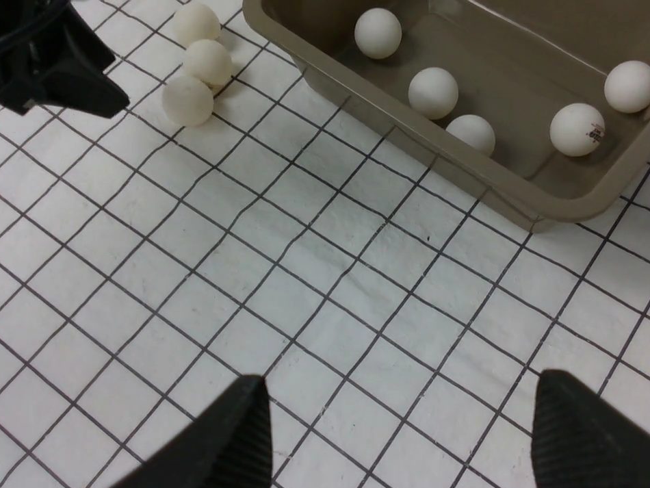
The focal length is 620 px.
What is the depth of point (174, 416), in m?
0.418
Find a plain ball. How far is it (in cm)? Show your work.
Location: (434, 94)
Edge pixels: (412, 79), (455, 105)
Apparent size = sqrt((455 - 412)**2 + (105 - 79)**2) = 50 px
Actual size ~ 4.0 cm
Distance from the camera = focal length * actual size / apparent size = 620 * 4.0 / 50 = 49.6 cm
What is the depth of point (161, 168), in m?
0.501
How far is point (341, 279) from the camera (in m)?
0.457
